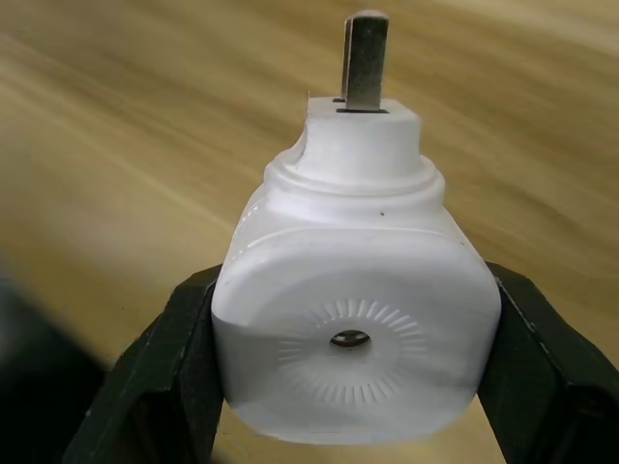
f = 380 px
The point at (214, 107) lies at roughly 18.4 centimeters from the camera.
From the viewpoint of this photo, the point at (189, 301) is 7.3 centimeters away.
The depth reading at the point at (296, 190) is 7.1 centimeters.
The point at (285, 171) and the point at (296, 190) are 0.5 centimeters apart.
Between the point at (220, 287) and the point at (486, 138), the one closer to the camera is the point at (220, 287).
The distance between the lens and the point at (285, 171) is 7.3 centimeters.
